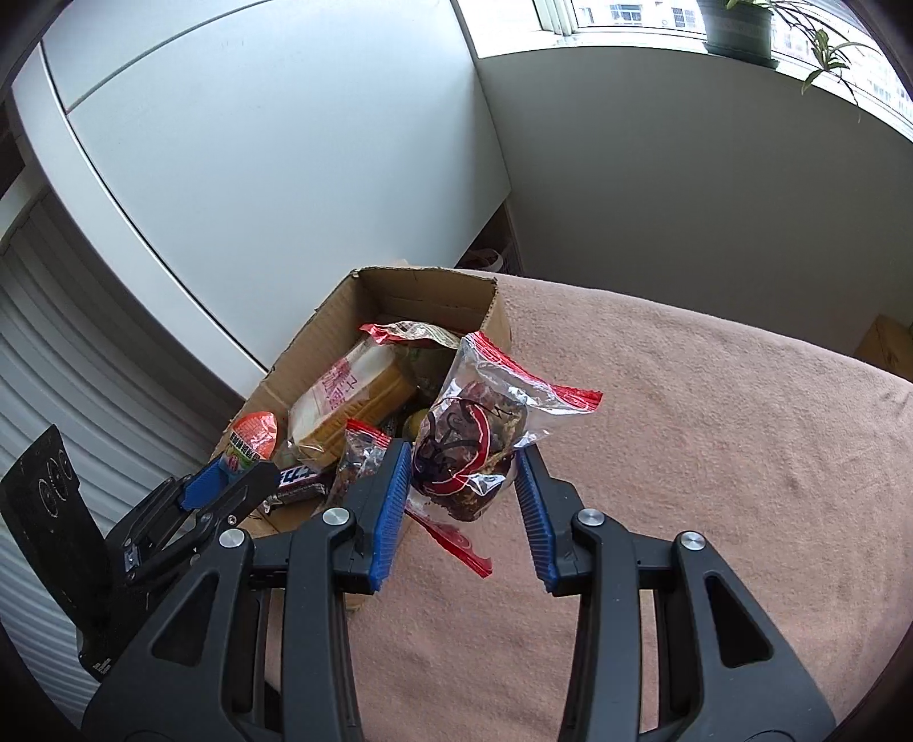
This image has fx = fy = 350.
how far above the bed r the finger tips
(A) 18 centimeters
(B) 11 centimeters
B
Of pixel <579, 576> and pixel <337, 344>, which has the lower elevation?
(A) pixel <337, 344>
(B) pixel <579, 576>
A
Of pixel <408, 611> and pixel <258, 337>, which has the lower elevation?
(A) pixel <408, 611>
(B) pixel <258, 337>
A
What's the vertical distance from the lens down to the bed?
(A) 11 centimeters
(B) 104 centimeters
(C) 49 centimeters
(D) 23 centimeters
D
